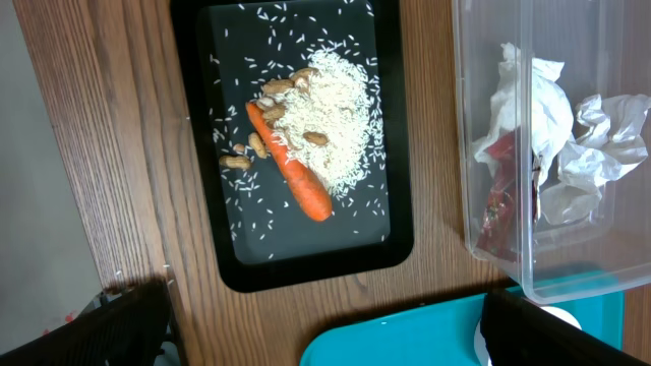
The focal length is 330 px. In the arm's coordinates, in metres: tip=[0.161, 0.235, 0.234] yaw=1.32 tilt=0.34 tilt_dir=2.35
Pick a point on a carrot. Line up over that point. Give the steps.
Carrot: at (310, 194)
Where the gripper would land: (282, 179)
Error right in the picture ≈ 0.026 m
Error up in the picture ≈ -0.012 m
Picture right, in the arm's axes = (cos(yaw), sin(yaw)) = (cos(1.32), sin(1.32)) = (0.248, 0.969)
Picture up, in the arm's axes = (-sin(yaw), cos(yaw)) = (-0.969, 0.248)
Move = error right * picture right + error up * picture up = 0.026 * (0.248, 0.969) + (-0.012) * (-0.969, 0.248) = (0.018, 0.022) m
Target = tip + move = (0.161, 0.235) + (0.018, 0.022) = (0.179, 0.257) m
Distance to move = sqrt(0.018^2 + 0.022^2) = 0.028 m
Lined up already (within 0.02 m)? 0.028 >= 0.02, so no
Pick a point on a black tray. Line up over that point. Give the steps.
Black tray: at (308, 250)
Where the gripper would land: (282, 179)
Error right in the picture ≈ 0.027 m
Error up in the picture ≈ -0.077 m
Picture right, in the arm's axes = (cos(yaw), sin(yaw)) = (cos(1.32), sin(1.32)) = (0.248, 0.969)
Picture up, in the arm's axes = (-sin(yaw), cos(yaw)) = (-0.969, 0.248)
Move = error right * picture right + error up * picture up = 0.027 * (0.248, 0.969) + (-0.077) * (-0.969, 0.248) = (0.081, 0.007) m
Target = tip + move = (0.161, 0.235) + (0.081, 0.007) = (0.242, 0.242) m
Distance to move = sqrt(0.081^2 + 0.007^2) = 0.081 m
Lined up already (within 0.02 m)? 0.081 >= 0.02, so no
